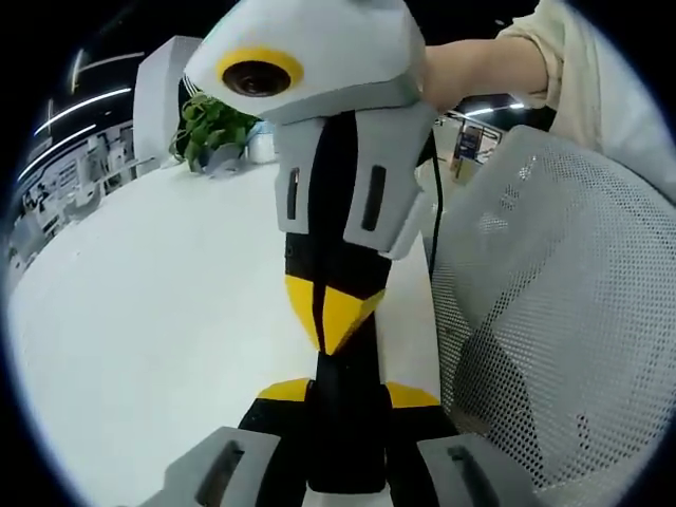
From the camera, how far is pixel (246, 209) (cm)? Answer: I'd estimate 30.9 cm.
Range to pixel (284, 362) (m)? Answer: Estimated at 0.132 m.
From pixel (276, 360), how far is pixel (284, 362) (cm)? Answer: About 0.6 cm, straight-line.
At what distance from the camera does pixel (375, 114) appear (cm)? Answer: Roughly 6.6 cm.
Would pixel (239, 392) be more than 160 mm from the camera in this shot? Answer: No
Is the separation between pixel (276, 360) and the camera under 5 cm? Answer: No
